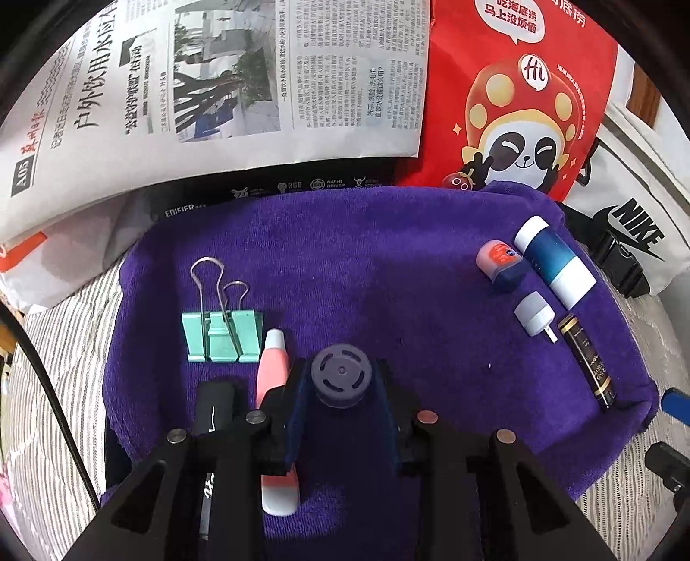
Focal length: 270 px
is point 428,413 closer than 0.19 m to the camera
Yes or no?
yes
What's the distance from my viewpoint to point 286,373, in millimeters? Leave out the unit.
116
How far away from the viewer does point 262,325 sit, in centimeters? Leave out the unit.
13.4
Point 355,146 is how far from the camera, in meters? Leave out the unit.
0.148
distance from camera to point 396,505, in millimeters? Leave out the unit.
91
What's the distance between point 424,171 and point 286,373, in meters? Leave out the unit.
0.175
